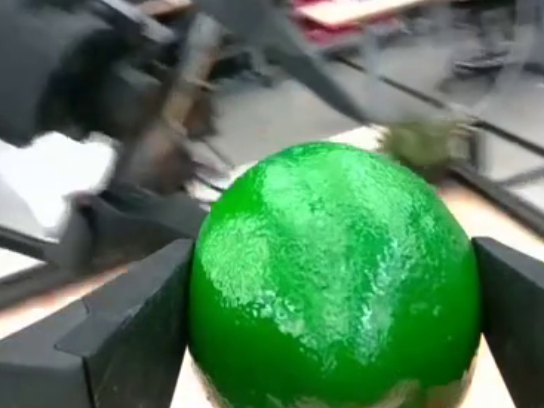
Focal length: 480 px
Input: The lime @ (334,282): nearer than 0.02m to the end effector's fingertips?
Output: no
